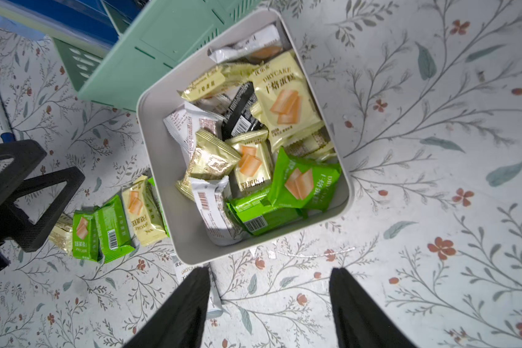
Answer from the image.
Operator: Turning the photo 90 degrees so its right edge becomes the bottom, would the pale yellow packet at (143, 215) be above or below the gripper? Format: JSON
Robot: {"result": "above"}
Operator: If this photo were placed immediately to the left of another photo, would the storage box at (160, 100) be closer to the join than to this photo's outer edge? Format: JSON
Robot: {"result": "no"}
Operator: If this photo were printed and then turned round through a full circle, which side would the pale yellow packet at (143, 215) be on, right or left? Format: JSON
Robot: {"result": "left"}
